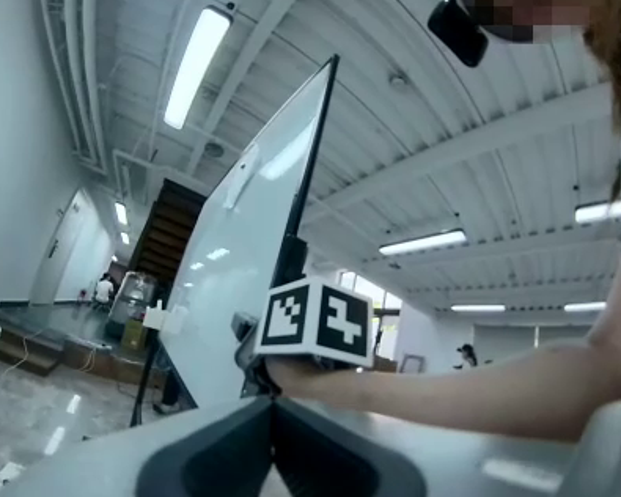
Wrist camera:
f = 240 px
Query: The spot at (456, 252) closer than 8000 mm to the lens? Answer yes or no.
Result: Yes
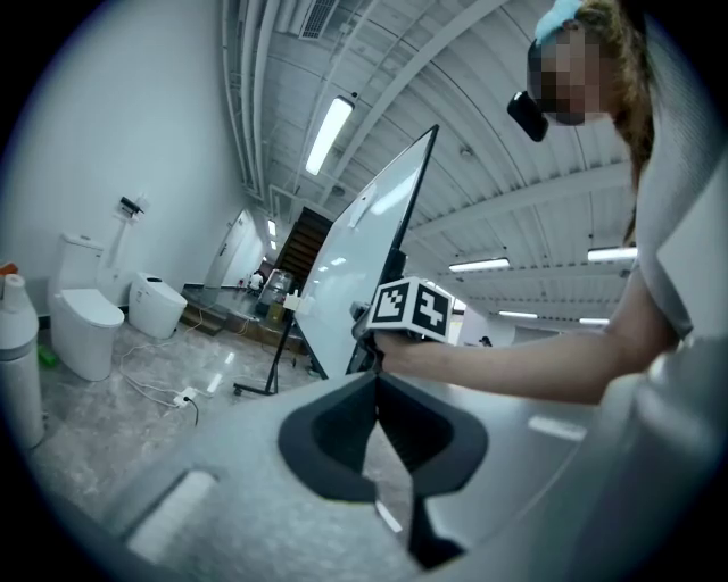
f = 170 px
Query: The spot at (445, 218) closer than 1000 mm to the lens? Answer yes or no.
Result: No
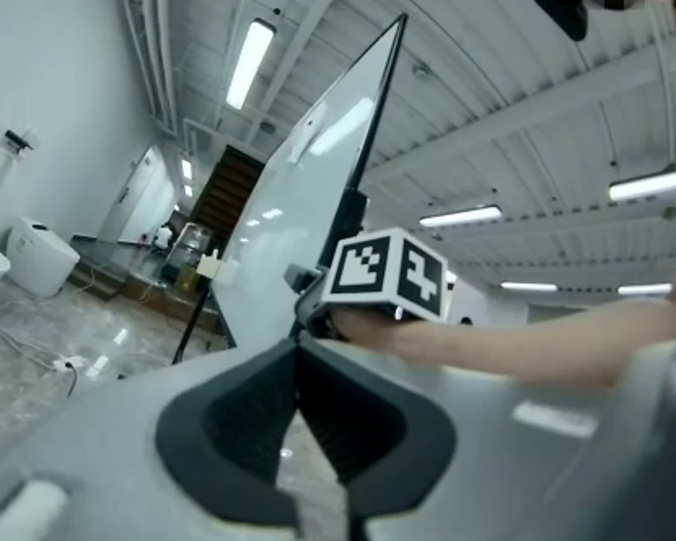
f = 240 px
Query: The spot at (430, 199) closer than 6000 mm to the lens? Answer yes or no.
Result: Yes
